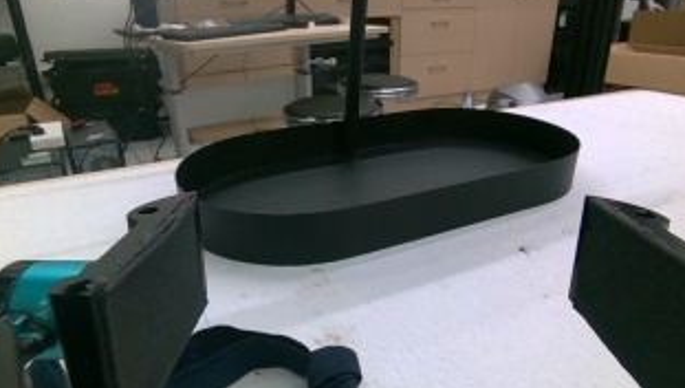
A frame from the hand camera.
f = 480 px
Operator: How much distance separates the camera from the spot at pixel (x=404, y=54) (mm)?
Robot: The camera is 3095 millimetres from the spot at pixel (x=404, y=54).
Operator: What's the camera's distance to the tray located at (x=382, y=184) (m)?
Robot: Depth: 0.364 metres.
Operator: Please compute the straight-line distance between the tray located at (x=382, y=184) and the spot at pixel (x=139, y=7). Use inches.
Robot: approx 61.9 inches
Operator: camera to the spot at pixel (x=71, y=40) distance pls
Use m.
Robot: Roughly 2.636 metres from the viewpoint.
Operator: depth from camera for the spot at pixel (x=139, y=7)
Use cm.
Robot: Around 161.5 centimetres.
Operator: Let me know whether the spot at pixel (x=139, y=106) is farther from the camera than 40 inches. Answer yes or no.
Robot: yes
